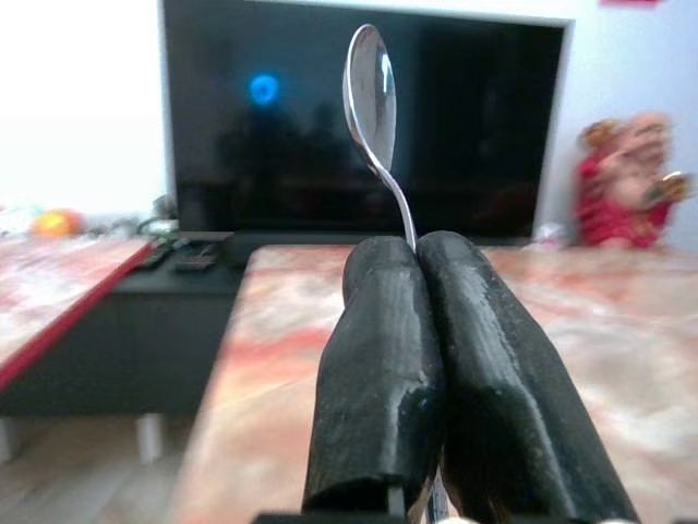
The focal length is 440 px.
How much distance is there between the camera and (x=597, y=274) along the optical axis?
31.62 inches

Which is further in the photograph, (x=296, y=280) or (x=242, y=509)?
(x=296, y=280)

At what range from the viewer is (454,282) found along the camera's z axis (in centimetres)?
7.3

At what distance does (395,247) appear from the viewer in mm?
85

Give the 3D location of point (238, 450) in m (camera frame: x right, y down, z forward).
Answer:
(-0.074, 0.132, 0.298)

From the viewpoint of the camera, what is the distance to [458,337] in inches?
2.49

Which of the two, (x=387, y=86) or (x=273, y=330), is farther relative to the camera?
(x=273, y=330)

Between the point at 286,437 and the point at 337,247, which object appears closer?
the point at 286,437

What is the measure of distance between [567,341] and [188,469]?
40.7cm

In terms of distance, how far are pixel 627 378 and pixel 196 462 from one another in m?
0.390

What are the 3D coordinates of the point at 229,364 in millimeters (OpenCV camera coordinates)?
(-109, 100, 404)

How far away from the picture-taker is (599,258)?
892 millimetres

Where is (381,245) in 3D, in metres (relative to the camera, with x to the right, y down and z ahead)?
(0.006, -0.002, 0.087)

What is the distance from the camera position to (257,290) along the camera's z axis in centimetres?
57.9

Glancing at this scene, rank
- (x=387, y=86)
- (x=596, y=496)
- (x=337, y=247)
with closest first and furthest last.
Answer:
1. (x=596, y=496)
2. (x=387, y=86)
3. (x=337, y=247)

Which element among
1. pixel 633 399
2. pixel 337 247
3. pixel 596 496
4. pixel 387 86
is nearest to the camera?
pixel 596 496

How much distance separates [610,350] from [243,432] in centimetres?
39.0

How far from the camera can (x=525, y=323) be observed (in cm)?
6.5

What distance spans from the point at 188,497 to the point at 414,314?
256 millimetres

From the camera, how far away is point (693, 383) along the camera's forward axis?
0.418 meters

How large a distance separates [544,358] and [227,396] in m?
0.336

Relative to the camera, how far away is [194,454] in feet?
0.956
